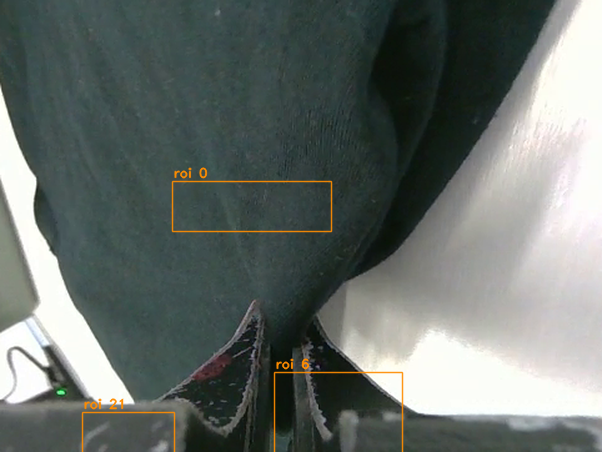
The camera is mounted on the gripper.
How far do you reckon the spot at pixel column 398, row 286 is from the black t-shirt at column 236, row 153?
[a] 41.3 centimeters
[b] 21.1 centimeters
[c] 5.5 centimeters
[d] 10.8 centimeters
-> c
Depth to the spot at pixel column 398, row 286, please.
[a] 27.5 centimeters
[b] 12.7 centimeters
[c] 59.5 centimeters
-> b
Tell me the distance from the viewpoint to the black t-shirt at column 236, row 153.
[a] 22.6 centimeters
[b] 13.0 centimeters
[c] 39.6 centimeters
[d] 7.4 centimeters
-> b
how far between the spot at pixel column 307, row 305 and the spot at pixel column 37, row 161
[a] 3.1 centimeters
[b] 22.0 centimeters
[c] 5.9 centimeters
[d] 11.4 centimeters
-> b
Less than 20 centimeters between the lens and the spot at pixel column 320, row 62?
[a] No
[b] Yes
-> b
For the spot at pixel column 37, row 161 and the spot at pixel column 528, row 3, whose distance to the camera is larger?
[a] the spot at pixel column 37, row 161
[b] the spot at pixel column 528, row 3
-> a
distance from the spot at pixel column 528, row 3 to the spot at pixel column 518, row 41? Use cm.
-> 0.6 centimeters.
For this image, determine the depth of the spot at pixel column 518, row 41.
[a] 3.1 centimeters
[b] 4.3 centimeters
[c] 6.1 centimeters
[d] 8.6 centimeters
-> d
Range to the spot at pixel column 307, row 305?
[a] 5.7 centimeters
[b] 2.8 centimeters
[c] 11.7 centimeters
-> c
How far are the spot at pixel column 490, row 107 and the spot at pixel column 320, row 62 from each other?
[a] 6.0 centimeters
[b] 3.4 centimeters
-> b
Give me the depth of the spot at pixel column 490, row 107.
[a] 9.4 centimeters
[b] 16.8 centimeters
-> a
